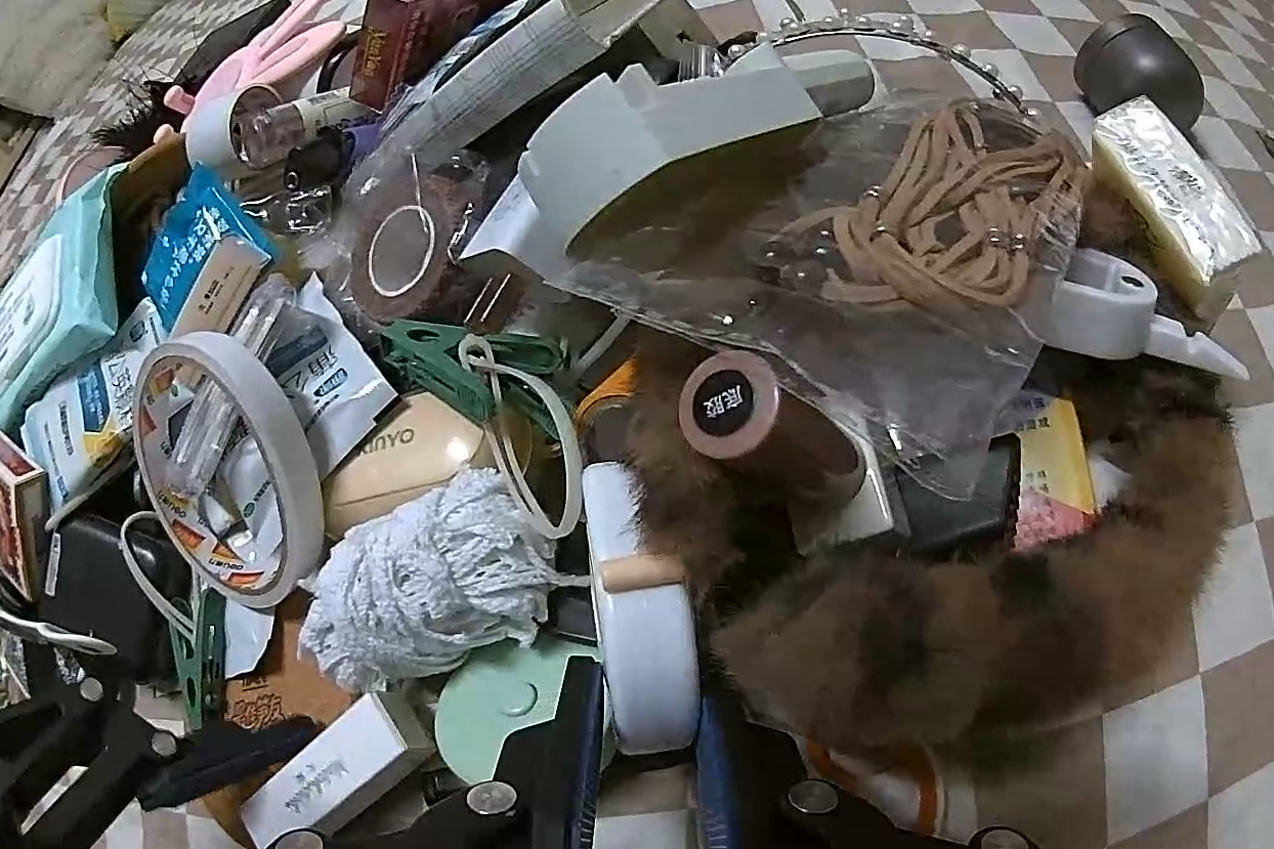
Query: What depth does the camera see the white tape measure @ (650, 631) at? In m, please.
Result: 0.101 m
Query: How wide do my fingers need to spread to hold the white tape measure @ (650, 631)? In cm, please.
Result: 1.5 cm
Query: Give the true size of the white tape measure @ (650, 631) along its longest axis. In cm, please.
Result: 4.9 cm
